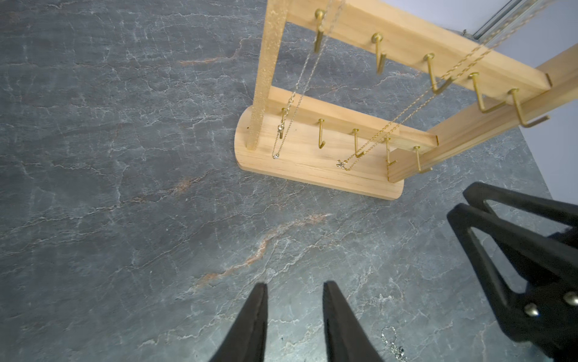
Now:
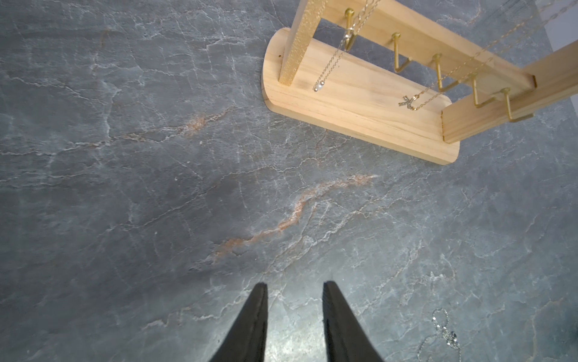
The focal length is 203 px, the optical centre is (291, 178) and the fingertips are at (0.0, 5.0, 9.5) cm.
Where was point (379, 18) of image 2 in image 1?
[304, 112]
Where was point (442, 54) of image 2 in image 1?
[358, 129]
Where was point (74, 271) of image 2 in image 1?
[92, 303]
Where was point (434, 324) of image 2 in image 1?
[383, 340]
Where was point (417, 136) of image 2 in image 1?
[363, 179]
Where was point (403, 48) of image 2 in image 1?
[327, 127]
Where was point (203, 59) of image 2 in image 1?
[189, 135]
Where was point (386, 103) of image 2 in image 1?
[335, 154]
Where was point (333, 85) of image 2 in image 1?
[290, 145]
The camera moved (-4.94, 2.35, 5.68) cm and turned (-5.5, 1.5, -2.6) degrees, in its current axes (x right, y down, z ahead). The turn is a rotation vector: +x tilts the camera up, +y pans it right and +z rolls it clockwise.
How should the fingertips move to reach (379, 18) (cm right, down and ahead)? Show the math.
In image 1: (304, 112)
Lens distortion: small
Corrected for the turn = (304, 112) rotated by (5.5, -1.5, 2.6) degrees = (303, 90)
Shift in x = 303 - 379 = -76 px
Pixels from centre = 303 - 291 = 12 px
Depth = (focal length × move right - pixels from centre × move ahead) / shift = (203 × (-4.94) - 12 × 5.68) / (-76) = (-1002.82 - 68.16) / (-76) = -1070.98 / (-76) = 14.1 cm
Right of the camera ≈ 6.1 cm
Down from the camera ≈ -10.4 cm
Offset = (right, down, depth) - fingertips = (6.1, -10.4, 14.1) - (0.0, 5.0, 9.5) = (6.1, -15.4, 4.6) cm
Between the fingers? no
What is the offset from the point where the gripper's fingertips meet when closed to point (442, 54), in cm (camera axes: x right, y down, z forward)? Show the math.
In image 1: (358, 129)
Lens distortion: small
Corrected for the turn = (358, 129) rotated by (5.5, -1.5, 2.6) degrees = (357, 111)
Shift in x = 357 - 442 = -85 px
Pixels from centre = 357 - 291 = 66 px
Depth = (focal length × move right - pixels from centre × move ahead) / shift = (203 × (-4.94) - 66 × 5.68) / (-85) = (-1002.82 - 374.88) / (-85) = -1377.7 / (-85) = 16.2 cm
Right of the camera ≈ 12.1 cm
Down from the camera ≈ -9.3 cm
Offset = (right, down, depth) - fingertips = (12.1, -9.3, 16.2) - (0.0, 5.0, 9.5) = (12.1, -14.3, 6.7) cm
Between the fingers? no
